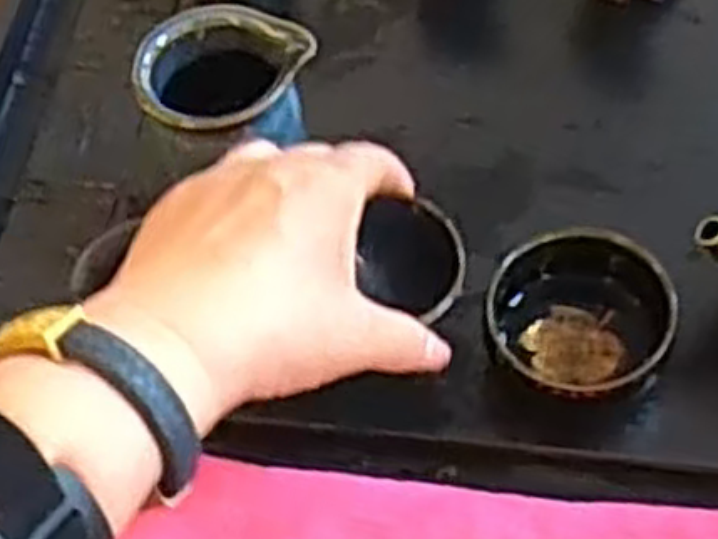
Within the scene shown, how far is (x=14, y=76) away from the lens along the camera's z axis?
0.639 metres

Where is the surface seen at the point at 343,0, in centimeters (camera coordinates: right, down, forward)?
(-0.8, -13.8, 64.2)

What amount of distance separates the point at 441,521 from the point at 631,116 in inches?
10.55

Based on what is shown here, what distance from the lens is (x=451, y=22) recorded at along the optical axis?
0.678 m

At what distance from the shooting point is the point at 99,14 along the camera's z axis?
648 millimetres

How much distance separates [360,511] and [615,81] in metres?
0.297

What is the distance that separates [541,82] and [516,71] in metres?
0.016

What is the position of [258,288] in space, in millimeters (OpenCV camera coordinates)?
(-31, 6, 370)

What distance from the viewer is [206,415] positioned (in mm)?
353

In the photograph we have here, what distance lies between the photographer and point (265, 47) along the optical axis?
0.520 meters

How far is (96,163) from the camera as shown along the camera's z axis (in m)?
0.597

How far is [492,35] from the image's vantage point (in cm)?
67.5

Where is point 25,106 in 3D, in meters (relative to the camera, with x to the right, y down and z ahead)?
(-0.168, -0.082, 0.625)

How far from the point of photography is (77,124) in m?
0.609

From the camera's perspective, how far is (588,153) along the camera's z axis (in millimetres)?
616
